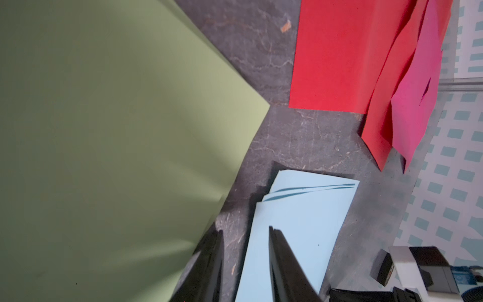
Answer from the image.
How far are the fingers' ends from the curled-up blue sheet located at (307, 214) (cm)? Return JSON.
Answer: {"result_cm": 8.0}
